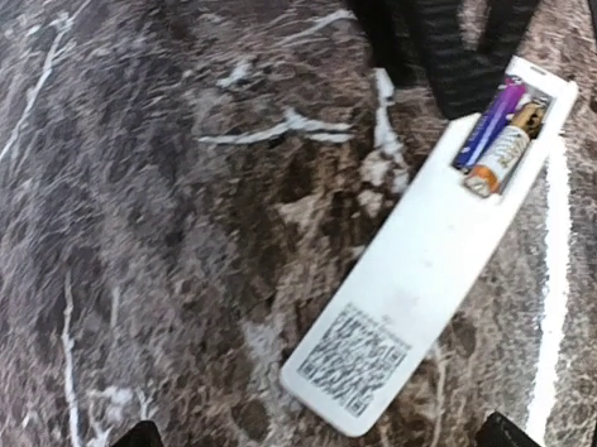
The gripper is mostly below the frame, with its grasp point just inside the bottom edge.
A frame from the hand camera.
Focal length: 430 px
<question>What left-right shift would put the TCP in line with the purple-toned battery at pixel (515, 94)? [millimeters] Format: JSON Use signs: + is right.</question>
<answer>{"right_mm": 72}</answer>
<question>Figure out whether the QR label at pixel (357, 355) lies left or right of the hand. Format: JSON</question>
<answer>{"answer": "right"}</answer>
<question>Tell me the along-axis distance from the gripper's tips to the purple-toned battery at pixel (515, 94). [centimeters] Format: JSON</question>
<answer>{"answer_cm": 8.7}</answer>
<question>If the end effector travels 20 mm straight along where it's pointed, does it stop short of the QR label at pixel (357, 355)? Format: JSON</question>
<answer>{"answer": true}</answer>
